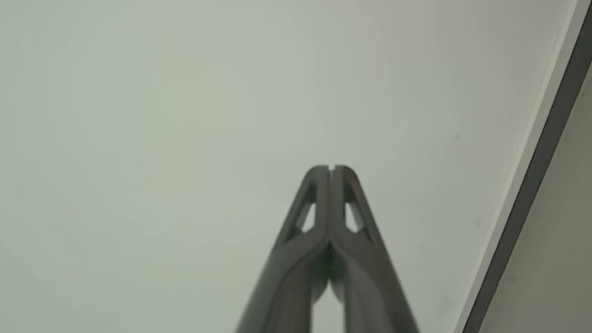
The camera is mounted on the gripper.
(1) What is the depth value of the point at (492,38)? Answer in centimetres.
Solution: 62 centimetres
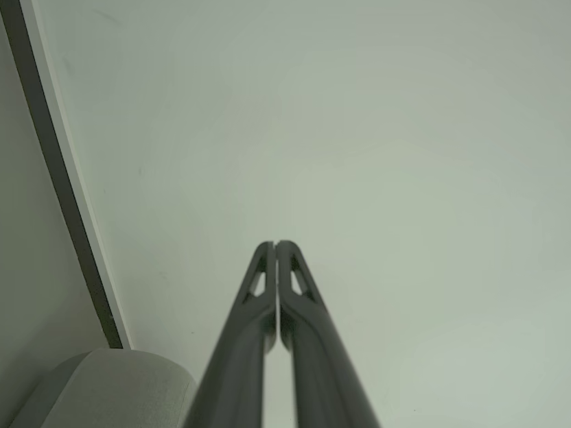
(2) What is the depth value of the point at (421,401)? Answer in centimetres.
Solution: 105 centimetres
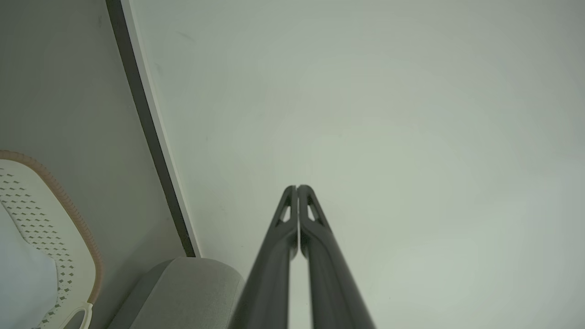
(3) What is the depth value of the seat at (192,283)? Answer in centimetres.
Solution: 62 centimetres
